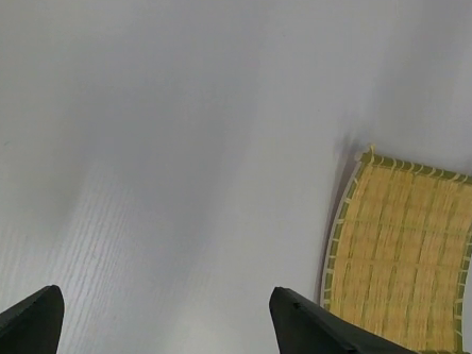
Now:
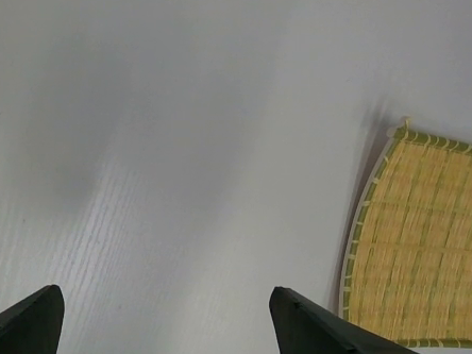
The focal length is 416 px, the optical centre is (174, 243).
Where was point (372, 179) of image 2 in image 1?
[344, 199]
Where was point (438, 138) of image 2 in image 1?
[403, 162]
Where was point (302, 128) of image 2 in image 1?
[278, 153]
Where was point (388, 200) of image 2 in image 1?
[361, 218]
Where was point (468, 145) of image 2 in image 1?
[432, 168]
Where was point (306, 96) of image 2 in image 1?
[280, 125]
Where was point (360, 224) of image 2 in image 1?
[336, 241]
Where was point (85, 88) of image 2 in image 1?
[83, 120]
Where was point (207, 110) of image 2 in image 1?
[192, 138]
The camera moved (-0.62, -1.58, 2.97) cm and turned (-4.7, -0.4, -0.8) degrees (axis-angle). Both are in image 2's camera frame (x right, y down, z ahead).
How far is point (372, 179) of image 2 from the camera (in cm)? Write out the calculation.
Same point in image 1: (344, 199)
Lens distortion: small
Corrected for the turn = (344, 199) rotated by (4.7, 0.4, 0.8) degrees = (350, 166)
Disparity in x = 350 - 372 = -22 px
Pixels from centre = 350 - 174 = 176 px
Depth = (focal length * move right - pixels from centre * move ahead) / disparity = (416 * (-0.62) - 176 * 2.97) / (-22) = (-257.92 - 522.72) / (-22) = -780.64 / (-22) = 35.5 cm
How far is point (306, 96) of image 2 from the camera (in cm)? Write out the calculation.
Same point in image 1: (280, 125)
Lens distortion: small
Corrected for the turn = (280, 125) rotated by (4.7, 0.4, 0.8) degrees = (288, 88)
Disparity in x = 288 - 306 = -18 px
Pixels from centre = 288 - 174 = 114 px
Depth = (focal length * move right - pixels from centre * move ahead) / disparity = (416 * (-0.62) - 114 * 2.97) / (-18) = (-257.92 - 338.58) / (-18) = -596.5 / (-18) = 33.1 cm
